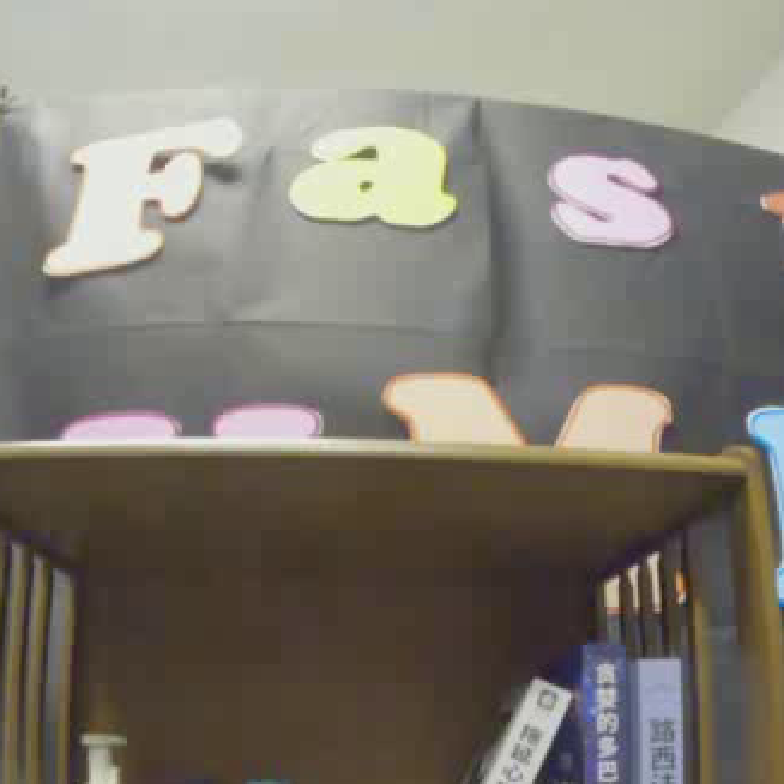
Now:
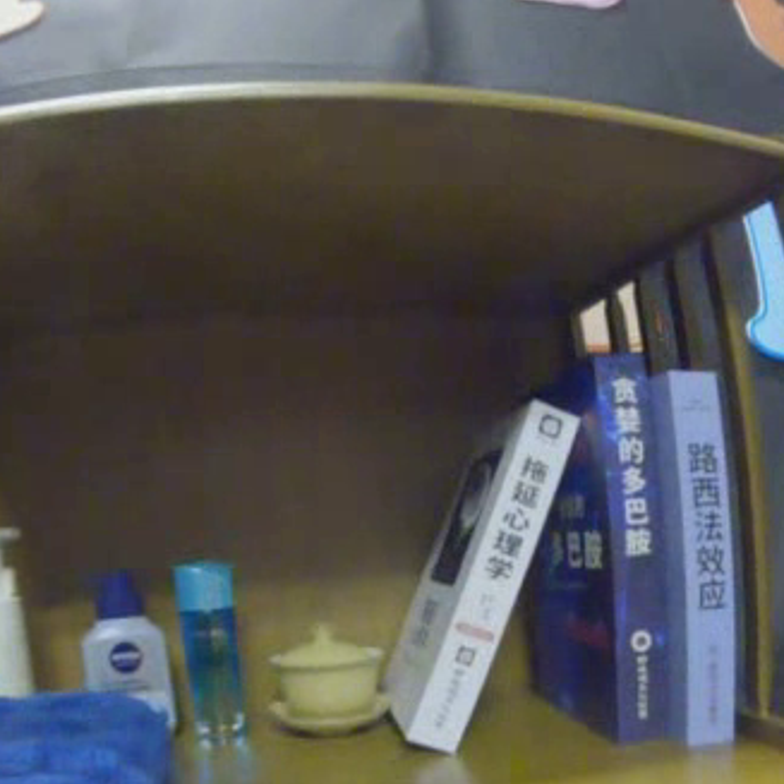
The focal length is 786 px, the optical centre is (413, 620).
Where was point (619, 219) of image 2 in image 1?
[619, 519]
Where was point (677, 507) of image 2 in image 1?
[638, 769]
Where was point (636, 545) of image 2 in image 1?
out of view
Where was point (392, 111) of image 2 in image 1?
[416, 460]
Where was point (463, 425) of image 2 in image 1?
[501, 676]
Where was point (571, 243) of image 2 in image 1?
[582, 535]
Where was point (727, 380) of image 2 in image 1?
[690, 660]
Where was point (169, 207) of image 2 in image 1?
[257, 508]
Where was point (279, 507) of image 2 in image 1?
[340, 735]
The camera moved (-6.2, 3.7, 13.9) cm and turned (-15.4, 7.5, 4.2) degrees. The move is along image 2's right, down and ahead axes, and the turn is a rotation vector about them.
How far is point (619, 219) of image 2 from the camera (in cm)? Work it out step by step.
Same point in image 1: (619, 519)
Lens distortion: too large to triangulate
Estimated depth ≈ 42.8 cm
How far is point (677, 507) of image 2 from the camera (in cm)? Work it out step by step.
Same point in image 1: (638, 769)
Lens distortion: too large to triangulate
Estimated depth ≈ 43.6 cm
